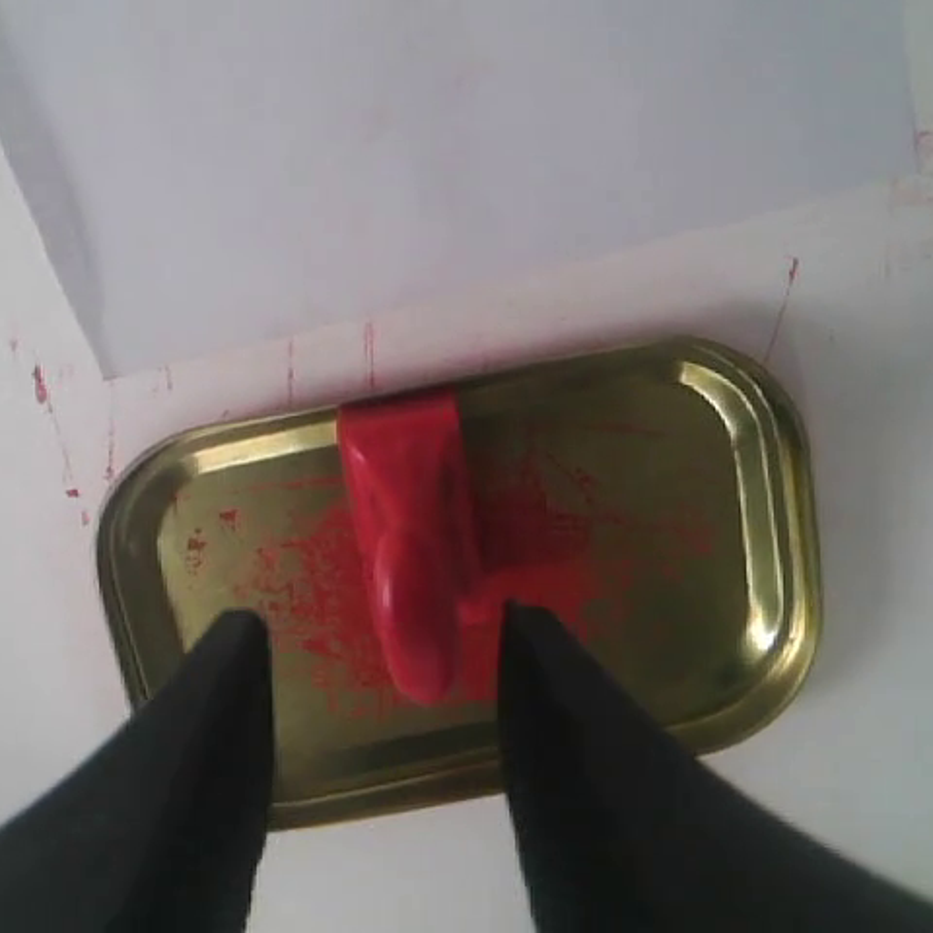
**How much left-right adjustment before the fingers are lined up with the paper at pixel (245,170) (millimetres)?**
24 mm left.

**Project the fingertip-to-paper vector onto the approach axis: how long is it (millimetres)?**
75 mm.

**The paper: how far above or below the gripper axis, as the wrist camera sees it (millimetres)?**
54 mm up.

